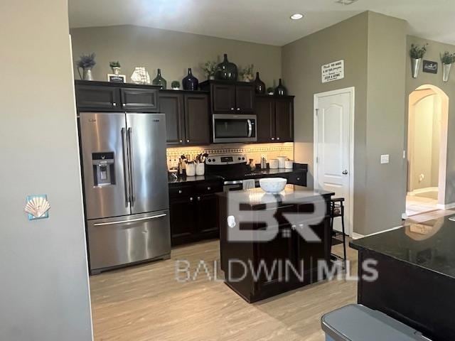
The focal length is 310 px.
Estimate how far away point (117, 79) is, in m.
3.88
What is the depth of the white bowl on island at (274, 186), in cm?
306.1
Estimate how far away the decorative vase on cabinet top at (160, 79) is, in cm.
449.6
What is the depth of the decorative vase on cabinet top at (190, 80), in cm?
480.1
